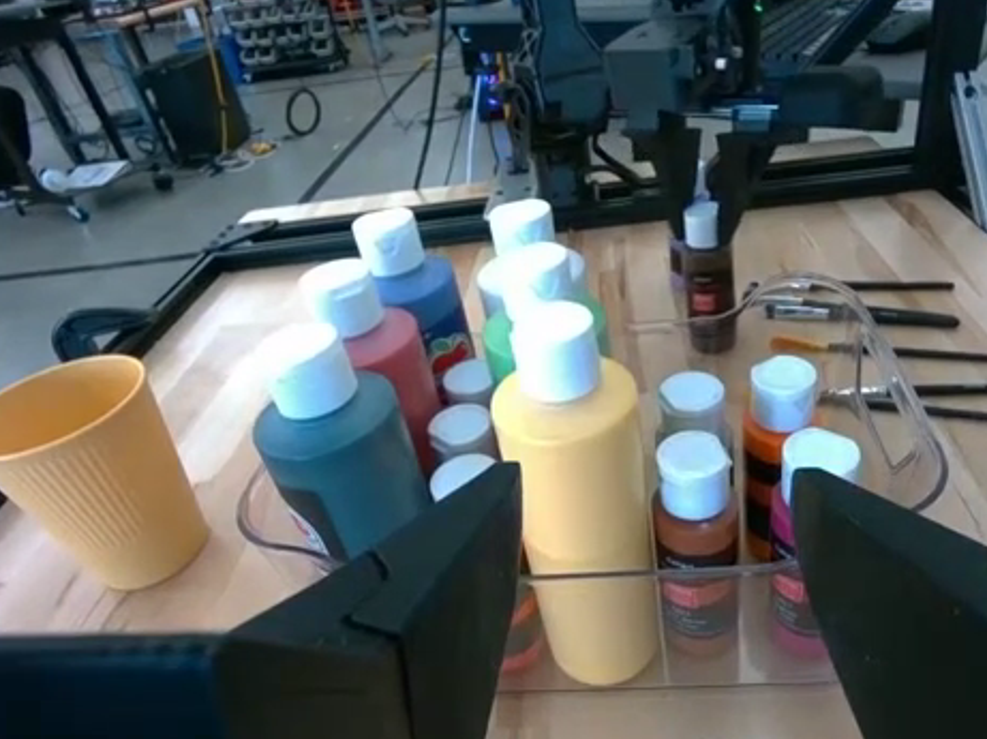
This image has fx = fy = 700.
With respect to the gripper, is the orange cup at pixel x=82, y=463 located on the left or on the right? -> Left
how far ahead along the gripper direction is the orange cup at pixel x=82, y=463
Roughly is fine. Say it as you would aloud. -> One hundred eighty-one millimetres
